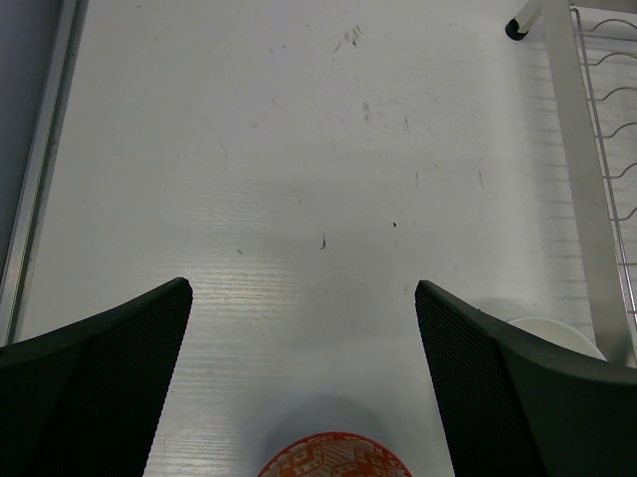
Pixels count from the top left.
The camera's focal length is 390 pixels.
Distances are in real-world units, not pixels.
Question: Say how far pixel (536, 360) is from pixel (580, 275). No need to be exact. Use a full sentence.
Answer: In the real scene, pixel (536, 360) and pixel (580, 275) are separated by 34 cm, point to point.

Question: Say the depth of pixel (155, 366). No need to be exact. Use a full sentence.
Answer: The distance between the lens and pixel (155, 366) is 12 cm.

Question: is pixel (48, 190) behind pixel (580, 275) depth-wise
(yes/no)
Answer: no

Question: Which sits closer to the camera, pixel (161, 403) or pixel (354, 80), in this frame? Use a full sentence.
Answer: The nearer to the camera, of pixel (161, 403) and pixel (354, 80), is pixel (161, 403).

